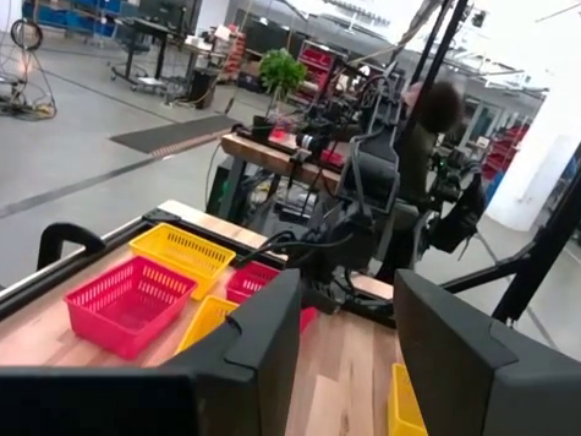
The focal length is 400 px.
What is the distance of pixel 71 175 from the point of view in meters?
2.982

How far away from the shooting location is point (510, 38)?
439.6 centimetres

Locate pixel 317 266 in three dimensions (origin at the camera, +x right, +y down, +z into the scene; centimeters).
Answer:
(4.4, 7.7, 62.7)

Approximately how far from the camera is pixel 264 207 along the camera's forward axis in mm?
2943

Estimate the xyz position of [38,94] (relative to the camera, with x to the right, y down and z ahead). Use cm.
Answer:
(-258.1, -126.3, 422.4)

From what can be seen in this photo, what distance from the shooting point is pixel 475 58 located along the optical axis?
15.074 ft

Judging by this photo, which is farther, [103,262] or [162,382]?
[103,262]

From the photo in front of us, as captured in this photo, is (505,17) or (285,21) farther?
(285,21)

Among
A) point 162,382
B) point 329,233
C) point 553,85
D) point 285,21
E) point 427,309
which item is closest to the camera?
point 162,382

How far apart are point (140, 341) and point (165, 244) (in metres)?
0.265

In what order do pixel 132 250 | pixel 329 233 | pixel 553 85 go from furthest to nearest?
pixel 553 85, pixel 132 250, pixel 329 233

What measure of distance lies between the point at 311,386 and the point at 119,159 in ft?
11.038

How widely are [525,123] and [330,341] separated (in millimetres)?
4938

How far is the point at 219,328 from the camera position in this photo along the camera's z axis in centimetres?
7.1

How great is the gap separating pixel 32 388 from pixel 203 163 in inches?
162.91

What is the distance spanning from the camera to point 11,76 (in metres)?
3.920

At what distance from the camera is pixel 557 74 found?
167.62 inches

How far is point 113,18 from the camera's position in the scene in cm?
539.5

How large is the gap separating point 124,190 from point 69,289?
2.572 m

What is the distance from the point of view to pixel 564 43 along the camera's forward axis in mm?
4166

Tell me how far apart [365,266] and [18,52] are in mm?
4927

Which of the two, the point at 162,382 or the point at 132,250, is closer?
the point at 162,382

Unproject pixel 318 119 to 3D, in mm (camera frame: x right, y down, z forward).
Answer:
(133, -453, 1826)
